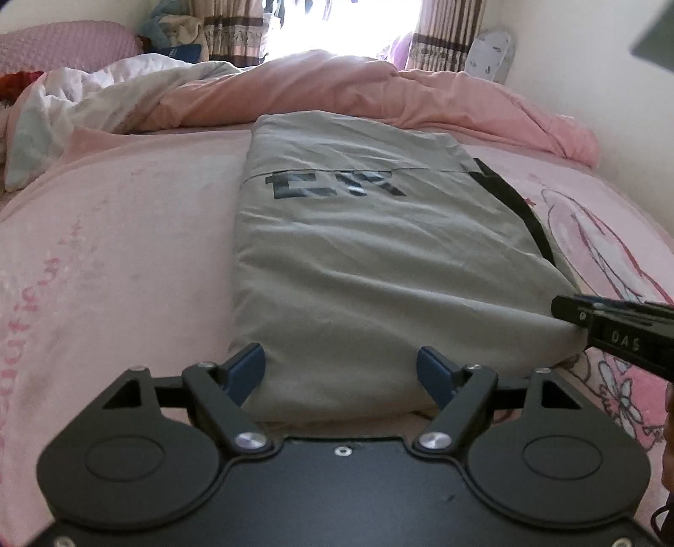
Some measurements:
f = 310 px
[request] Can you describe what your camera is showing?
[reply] A grey piece of clothing or fabric with dark lettering lies on a bed with pink bedding, with a bunched-up duvet and a curtained window behind it and black gripper parts in the foreground.
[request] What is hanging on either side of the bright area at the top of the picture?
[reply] Patterned striped curtains are hanging there.
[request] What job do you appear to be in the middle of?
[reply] It looks like I am folding or straightening a grey garment on a bed.
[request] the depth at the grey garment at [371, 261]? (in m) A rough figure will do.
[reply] 0.20 m
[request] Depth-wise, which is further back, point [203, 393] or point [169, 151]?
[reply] point [169, 151]
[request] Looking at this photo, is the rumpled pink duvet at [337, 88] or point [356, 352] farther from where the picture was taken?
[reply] the rumpled pink duvet at [337, 88]
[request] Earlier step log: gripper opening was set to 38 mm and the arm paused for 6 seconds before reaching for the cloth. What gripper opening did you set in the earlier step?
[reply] It was 38 mm.
